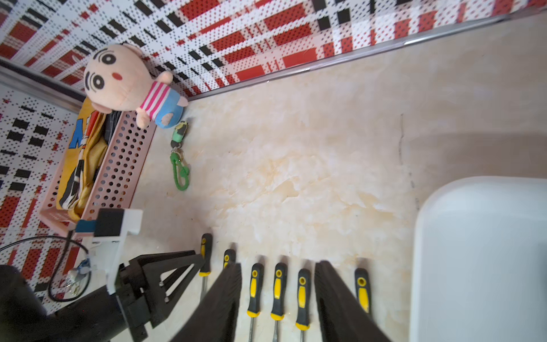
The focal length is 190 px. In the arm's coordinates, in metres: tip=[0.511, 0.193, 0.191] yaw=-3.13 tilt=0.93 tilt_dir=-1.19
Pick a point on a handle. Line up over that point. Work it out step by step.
Handle: at (280, 280)
Spot straight below the gripper: (336, 262)
Gap right in the image ≈ -0.071 m
Gap up in the image ≈ -0.022 m
Image right, in the arm's axes = (cos(yaw), sin(yaw)) = (cos(-3.13), sin(-3.13)) = (-1.000, -0.012)
Image up, in the arm's axes = (-sin(yaw), cos(yaw)) = (0.012, -1.000)
Move = gap right * image right + gap up * image up = -0.071 * (-1.000, -0.012) + (-0.022) * (0.012, -1.000) = (0.071, 0.023) m
Target = tip + move = (0.511, 0.193) + (0.071, 0.023) = (0.582, 0.216) m
Length of the move = sqrt(0.071^2 + 0.023^2) = 0.075 m
Lined up before the move (within 0.02 m)? 0.075 >= 0.02, so no
